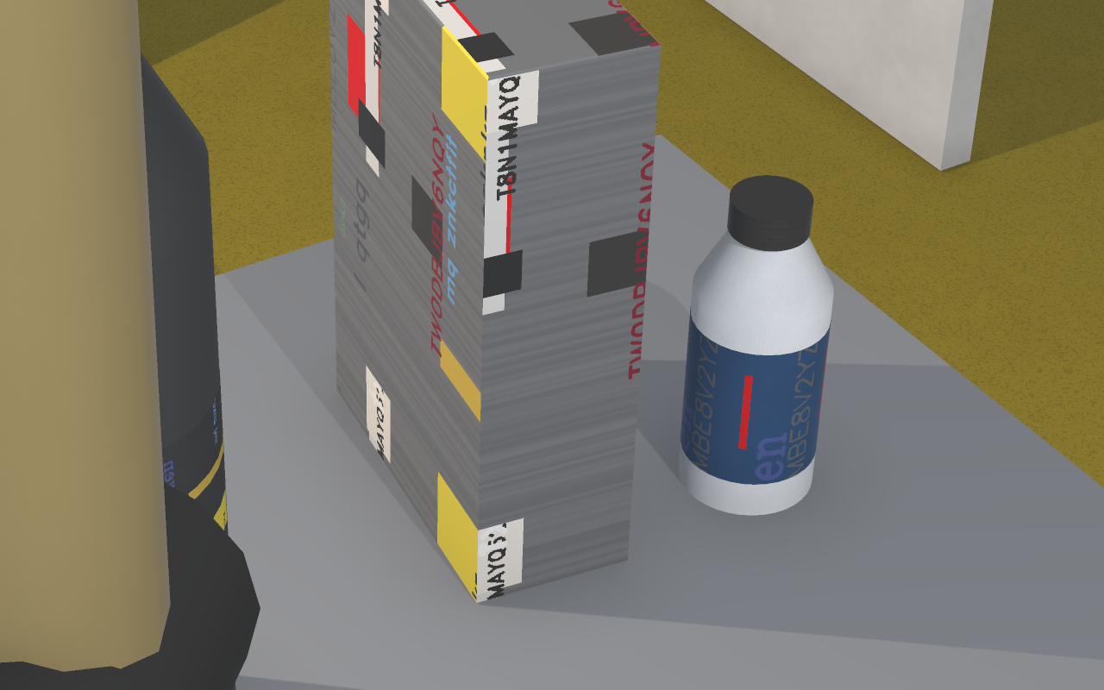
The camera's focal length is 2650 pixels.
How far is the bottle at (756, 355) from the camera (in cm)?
102.9
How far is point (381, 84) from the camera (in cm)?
91.9
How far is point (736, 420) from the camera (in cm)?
97.5
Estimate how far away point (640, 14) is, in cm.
257.9
